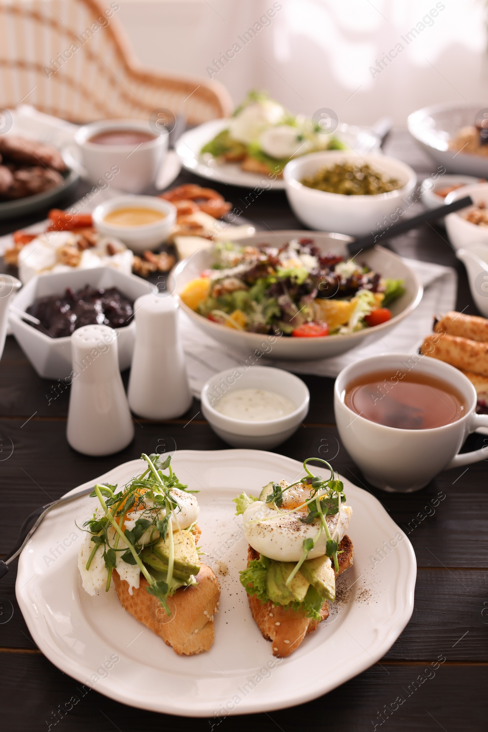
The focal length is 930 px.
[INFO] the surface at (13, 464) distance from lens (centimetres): 74.6
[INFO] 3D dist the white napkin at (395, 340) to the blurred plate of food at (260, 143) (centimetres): 39.5
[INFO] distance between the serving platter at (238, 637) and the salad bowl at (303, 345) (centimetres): 27.5
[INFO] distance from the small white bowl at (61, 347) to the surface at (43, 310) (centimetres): 5.7
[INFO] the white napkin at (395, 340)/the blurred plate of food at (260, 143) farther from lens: blurred plate of food
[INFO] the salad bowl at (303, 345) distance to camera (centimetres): 79.9
